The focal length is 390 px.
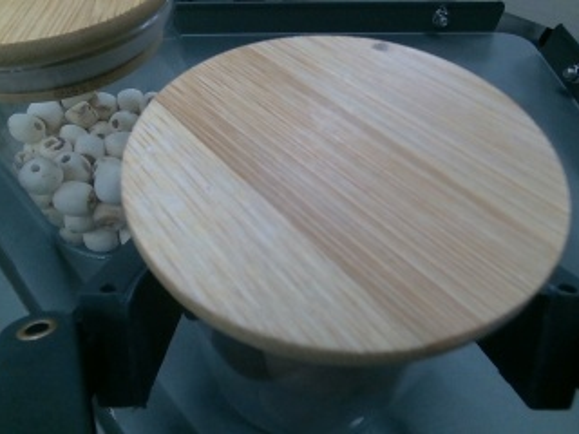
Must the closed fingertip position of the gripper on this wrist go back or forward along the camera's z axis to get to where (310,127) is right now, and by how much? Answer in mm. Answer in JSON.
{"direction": "back", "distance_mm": 54}

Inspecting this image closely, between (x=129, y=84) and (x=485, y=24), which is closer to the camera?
(x=129, y=84)

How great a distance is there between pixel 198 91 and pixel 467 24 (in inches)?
8.92

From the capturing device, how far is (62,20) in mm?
75

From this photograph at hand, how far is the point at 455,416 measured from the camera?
0.10 meters

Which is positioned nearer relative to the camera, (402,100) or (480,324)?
(480,324)

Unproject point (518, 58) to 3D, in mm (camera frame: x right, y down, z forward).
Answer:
(129, -89, 223)

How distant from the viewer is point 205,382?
0.12m

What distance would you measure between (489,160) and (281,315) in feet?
0.12

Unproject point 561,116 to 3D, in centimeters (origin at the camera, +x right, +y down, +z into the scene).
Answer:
(13.3, -4.9, 19.4)

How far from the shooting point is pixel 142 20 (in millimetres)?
82

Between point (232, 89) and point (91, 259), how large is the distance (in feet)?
0.34

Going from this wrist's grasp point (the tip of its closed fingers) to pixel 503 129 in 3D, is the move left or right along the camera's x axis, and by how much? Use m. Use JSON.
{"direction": "right", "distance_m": 0.026}

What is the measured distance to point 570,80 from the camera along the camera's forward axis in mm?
202

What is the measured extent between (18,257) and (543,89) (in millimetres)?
253

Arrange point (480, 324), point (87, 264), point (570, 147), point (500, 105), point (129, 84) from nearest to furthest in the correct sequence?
1. point (480, 324)
2. point (500, 105)
3. point (129, 84)
4. point (87, 264)
5. point (570, 147)

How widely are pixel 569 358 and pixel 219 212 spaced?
6.1cm

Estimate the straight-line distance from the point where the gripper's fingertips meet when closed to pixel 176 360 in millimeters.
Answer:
54

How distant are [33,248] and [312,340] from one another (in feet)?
0.46

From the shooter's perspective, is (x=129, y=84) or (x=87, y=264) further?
(x=87, y=264)

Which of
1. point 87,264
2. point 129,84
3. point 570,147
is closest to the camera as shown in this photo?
point 129,84

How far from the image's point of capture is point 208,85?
0.214 ft

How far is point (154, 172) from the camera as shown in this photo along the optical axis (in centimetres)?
5.2

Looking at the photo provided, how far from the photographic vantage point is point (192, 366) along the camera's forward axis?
0.383ft

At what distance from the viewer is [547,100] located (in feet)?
0.66

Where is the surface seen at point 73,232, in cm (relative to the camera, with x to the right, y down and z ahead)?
(-7.3, 0.5, 13.0)

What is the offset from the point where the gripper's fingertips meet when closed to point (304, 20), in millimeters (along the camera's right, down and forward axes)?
(2, -117, 108)
